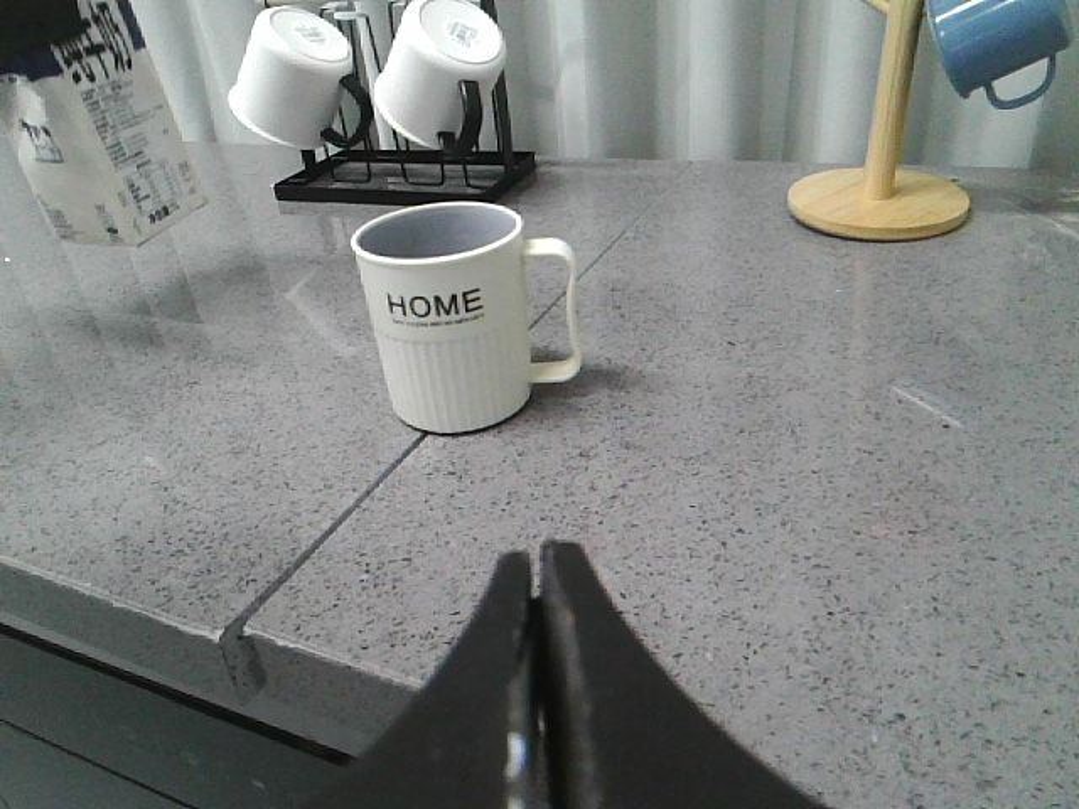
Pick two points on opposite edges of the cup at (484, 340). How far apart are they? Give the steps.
Real span ~ 11.5 cm
Edges: (451, 203), (504, 419)
Span in pixels = sqrt((504 - 451)**2 + (419 - 203)**2) = 222 px
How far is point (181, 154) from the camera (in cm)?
55.6
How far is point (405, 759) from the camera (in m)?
0.067
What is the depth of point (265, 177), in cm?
87.2
